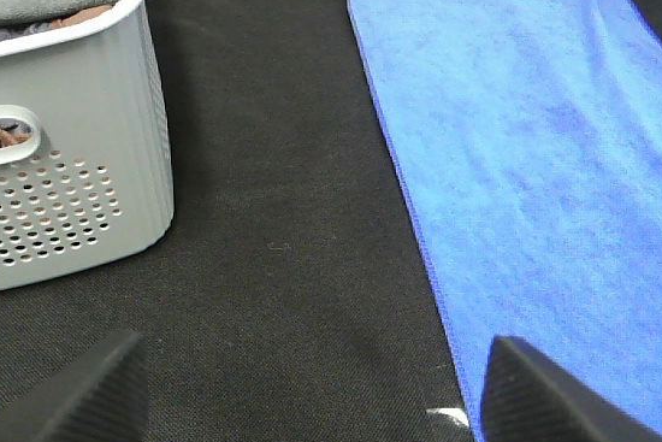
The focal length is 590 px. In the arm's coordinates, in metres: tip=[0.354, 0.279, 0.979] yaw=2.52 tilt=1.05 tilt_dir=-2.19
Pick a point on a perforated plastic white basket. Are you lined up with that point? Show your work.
Perforated plastic white basket: pixel (71, 199)
Where the gripper would land if lowered straight down: below the image
Gap right in the image: about -0.150 m
Gap up in the image: about 0.192 m
Image right, in the arm's axes = (cos(yaw), sin(yaw)) = (cos(2.52), sin(2.52)) = (-0.813, 0.582)
Image up, in the arm's axes = (-sin(yaw), cos(yaw)) = (-0.582, -0.813)
Move = gap right * image right + gap up * image up = -0.150 * (-0.813, 0.582) + 0.192 * (-0.582, -0.813) = (0.010, -0.243) m
New position = tip + move = (0.354, 0.279) + (0.010, -0.243) = (0.364, 0.036) m
Length of the move = sqrt(0.010^2 + (-0.243)^2) = 0.243 m
Lined up (within 0.02 m)? 0.243 >= 0.02, so no
